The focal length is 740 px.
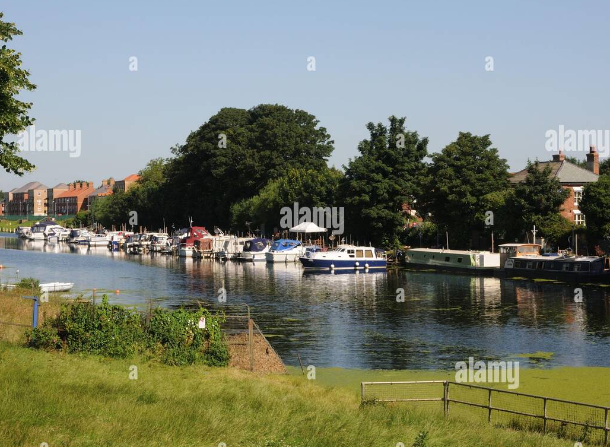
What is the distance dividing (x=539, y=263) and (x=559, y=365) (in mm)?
43142

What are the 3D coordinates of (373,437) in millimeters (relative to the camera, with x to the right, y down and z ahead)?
(1691, 5284, 18125)

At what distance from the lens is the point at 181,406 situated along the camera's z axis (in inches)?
779

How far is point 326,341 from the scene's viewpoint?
4177 cm

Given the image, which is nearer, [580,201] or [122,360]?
[122,360]

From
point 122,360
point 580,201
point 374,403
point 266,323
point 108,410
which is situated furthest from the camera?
point 580,201

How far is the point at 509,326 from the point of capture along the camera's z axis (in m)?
46.9

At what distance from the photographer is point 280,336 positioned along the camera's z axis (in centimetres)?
4289

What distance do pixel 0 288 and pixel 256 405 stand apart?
33.3 m

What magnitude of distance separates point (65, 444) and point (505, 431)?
11.8 meters

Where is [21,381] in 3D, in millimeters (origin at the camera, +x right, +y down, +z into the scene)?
(-8363, 4650, 21791)

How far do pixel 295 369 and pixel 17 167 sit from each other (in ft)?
49.2

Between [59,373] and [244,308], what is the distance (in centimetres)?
3095

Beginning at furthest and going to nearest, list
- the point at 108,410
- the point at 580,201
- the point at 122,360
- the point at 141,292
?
the point at 580,201
the point at 141,292
the point at 122,360
the point at 108,410

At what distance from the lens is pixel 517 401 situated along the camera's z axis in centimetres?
2678

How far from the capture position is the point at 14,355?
25.9 m

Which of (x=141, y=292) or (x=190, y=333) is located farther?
(x=141, y=292)

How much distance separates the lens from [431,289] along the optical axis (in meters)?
69.2

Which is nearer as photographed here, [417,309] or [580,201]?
[417,309]

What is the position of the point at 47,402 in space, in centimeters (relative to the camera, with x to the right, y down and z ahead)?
(-664, 461, 1902)

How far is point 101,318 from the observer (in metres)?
29.1

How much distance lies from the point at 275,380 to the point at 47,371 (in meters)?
8.22

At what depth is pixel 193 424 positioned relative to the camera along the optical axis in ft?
58.4
